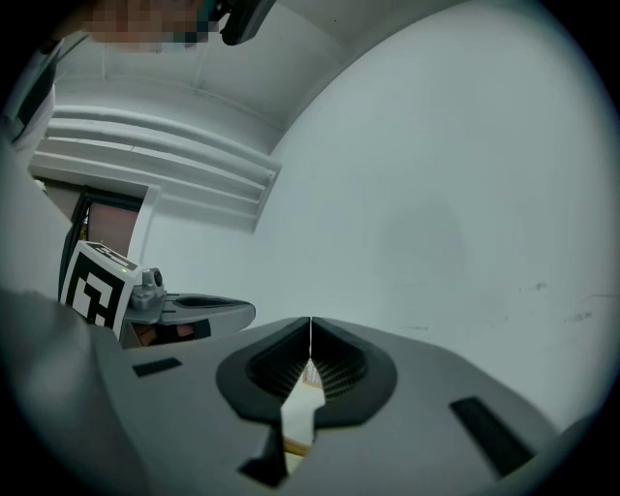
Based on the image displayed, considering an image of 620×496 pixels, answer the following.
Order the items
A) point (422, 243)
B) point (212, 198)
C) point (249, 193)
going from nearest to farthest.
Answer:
point (422, 243) → point (212, 198) → point (249, 193)

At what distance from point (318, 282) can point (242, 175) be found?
1049 millimetres

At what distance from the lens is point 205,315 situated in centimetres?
10.9

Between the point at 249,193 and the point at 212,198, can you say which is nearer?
the point at 212,198

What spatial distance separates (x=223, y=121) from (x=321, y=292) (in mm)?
1814

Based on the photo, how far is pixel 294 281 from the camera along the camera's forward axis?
618 mm

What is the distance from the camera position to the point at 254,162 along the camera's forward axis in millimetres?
955

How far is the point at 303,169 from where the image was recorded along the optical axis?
72.6 cm

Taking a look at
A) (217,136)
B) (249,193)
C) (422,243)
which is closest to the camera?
(422,243)

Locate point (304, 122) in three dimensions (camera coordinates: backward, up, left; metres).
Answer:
(-0.863, 0.862, 0.046)

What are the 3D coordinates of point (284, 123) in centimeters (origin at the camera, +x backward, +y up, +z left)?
(-154.9, 154.5, 34.5)

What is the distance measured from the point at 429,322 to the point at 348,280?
0.763 ft

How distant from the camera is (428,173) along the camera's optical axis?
0.269 metres

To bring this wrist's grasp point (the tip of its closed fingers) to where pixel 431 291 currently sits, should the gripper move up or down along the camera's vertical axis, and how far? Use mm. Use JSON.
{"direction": "down", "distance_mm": 44}

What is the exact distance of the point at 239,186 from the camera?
1.191 meters

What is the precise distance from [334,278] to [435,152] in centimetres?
44.4

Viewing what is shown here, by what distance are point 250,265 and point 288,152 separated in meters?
0.924

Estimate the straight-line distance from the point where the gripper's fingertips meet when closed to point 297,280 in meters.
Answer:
0.502

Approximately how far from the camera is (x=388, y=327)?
296 millimetres

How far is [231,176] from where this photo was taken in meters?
1.089

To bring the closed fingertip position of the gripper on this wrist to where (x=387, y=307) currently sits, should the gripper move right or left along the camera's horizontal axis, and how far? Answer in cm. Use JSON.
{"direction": "right", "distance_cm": 18.8}

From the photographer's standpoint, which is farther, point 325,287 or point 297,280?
point 297,280

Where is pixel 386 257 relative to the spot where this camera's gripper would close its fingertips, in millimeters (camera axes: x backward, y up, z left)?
(-231, 20, -192)

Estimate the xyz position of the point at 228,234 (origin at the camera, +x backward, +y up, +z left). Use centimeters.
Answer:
(-110.6, 7.4, 68.2)

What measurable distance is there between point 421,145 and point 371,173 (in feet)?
0.532

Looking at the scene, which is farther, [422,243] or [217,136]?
[217,136]

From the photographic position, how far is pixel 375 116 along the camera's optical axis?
401 millimetres
